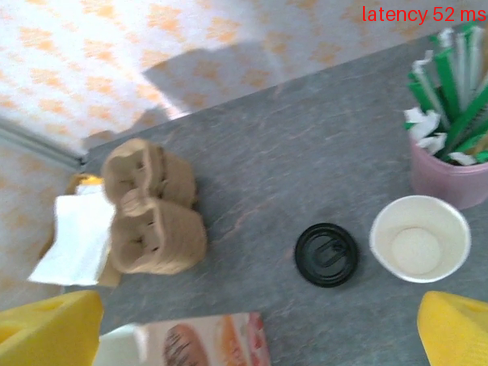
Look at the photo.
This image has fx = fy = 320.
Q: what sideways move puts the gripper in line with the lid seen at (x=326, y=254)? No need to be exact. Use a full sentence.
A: To line the gripper up with the lid seen at (x=326, y=254), it needs to move 10 cm right.
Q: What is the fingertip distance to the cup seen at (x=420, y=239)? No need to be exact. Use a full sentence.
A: From the end effector fingertips to the cup seen at (x=420, y=239) it is 38 cm.
